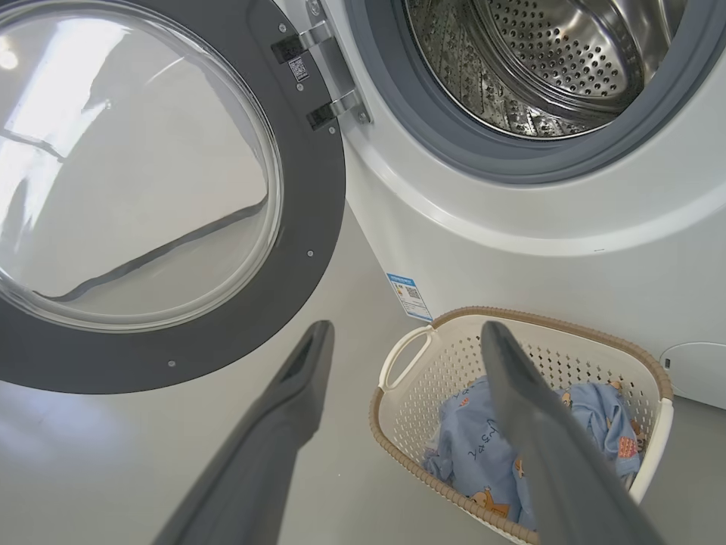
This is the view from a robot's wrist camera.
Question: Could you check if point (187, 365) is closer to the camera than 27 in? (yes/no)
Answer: yes

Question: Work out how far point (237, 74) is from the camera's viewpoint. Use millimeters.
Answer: The depth is 362 mm.

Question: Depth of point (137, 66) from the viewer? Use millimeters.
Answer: 328 mm.

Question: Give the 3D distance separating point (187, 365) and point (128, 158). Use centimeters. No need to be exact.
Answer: Best guess: 22 cm.

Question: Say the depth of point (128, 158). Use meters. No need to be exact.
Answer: It's about 0.35 m away.

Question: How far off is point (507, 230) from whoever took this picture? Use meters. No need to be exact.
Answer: I'd estimate 0.41 m.

